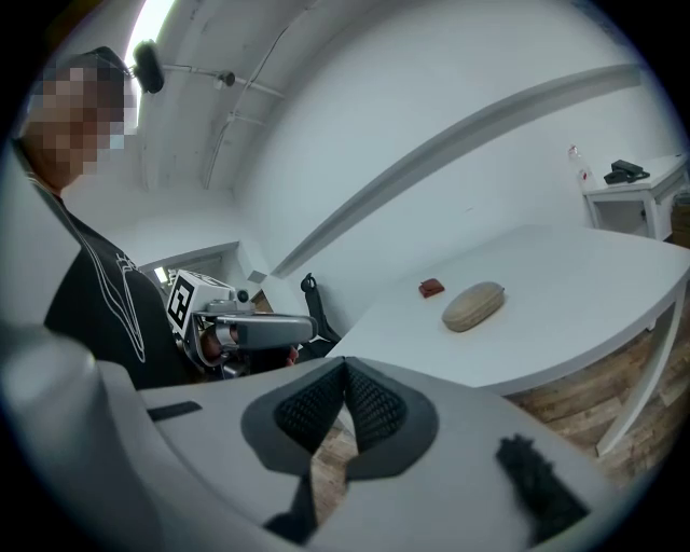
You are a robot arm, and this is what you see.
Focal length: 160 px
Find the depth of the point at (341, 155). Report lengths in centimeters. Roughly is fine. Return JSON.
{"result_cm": 110}

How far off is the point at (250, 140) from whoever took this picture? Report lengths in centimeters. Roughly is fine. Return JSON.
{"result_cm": 155}

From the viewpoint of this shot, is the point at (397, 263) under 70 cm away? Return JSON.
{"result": false}

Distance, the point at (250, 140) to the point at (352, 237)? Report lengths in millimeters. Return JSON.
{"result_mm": 1860}

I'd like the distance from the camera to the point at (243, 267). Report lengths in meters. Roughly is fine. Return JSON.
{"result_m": 2.11}

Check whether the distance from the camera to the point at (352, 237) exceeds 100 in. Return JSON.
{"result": false}

